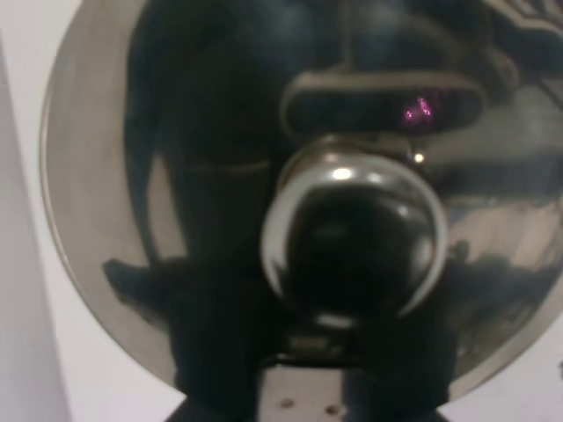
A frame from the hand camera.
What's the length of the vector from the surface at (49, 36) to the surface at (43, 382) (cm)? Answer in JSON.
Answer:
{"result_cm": 22.7}
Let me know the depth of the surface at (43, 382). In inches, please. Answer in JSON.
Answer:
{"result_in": 14.4}
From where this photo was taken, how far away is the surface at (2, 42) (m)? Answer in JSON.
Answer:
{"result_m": 0.308}
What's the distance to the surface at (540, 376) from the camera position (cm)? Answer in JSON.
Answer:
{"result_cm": 19.8}
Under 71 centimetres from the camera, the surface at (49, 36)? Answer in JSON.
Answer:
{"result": true}
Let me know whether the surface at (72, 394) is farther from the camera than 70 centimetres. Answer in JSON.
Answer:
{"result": false}
